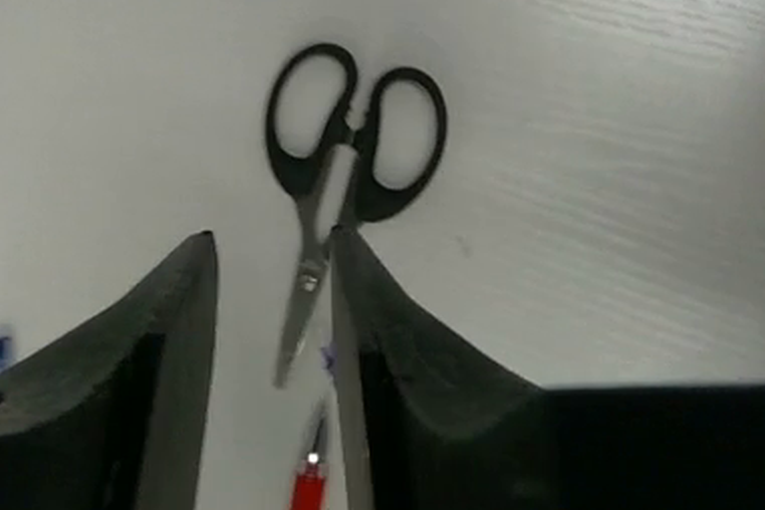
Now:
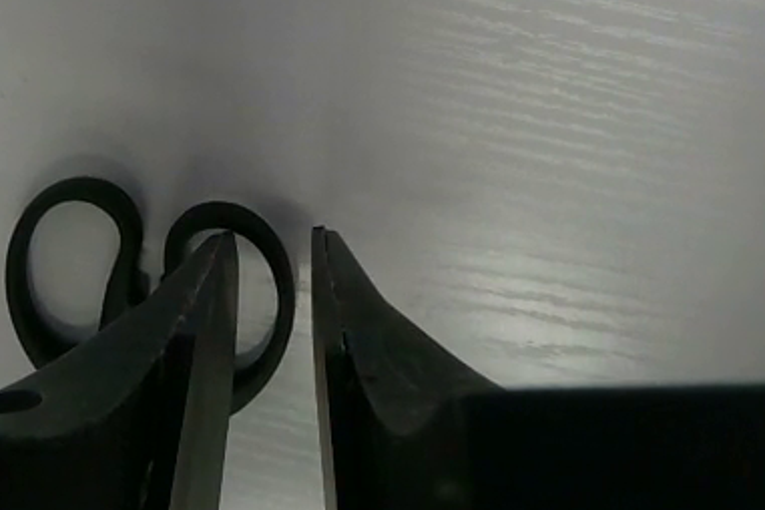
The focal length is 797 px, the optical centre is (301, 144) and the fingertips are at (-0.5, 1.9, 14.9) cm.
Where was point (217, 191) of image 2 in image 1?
[405, 58]
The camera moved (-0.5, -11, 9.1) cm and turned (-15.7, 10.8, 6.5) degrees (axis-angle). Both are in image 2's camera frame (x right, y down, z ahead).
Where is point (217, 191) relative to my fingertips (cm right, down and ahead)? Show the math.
In image 1: (405, 58)
Lens distortion: small
Corrected for the turn = (405, 58) rotated by (15.7, -10.8, -6.5) degrees = (231, -178)
Parallax in y = -178 - 191 = -369 px
Pixels from centre = -178 - 144 = -322 px
Depth = (focal length * move down - pixels from centre * move ahead) / parallax = (797 * (-11) - (-322) * 9.1) / (-369) = (-8767 - (-2930.2)) / (-369) = -5836.8 / (-369) = 15.8 cm
Right of the camera = (x - centre x) * depth / focal length = (217 - 301) * 15.8 / 797 = -1.7 cm
Down from the camera = (y - centre y) * depth / focal length = (191 - 144) * 15.8 / 797 = 0.9 cm
Offset = (right, down, depth) - fingertips = (-1.7, 0.9, 15.8) - (-0.5, 1.9, 14.9) = (-1.2, -1.0, 0.9) cm
Between the fingers? maybe
